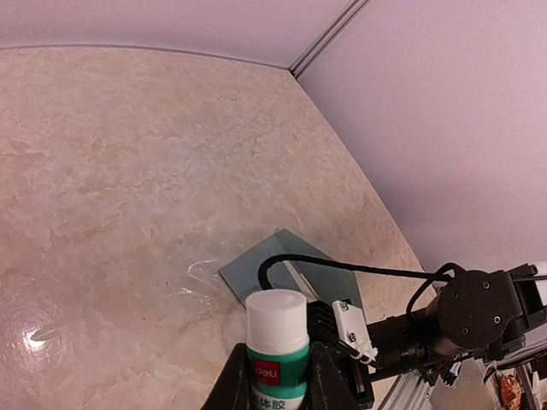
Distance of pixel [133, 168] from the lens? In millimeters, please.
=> 335mm.
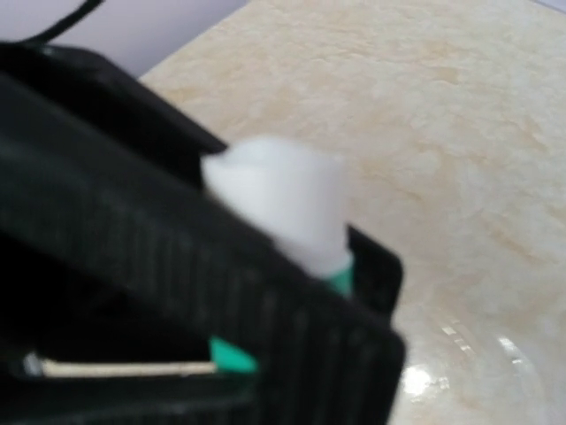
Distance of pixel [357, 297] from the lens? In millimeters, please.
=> 69mm.
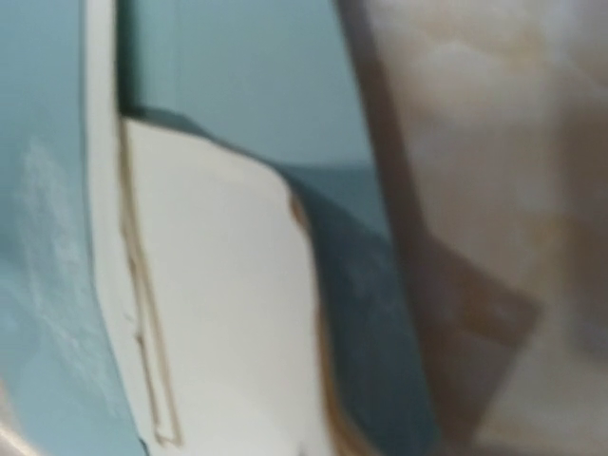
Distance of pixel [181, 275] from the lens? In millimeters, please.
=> 100mm.
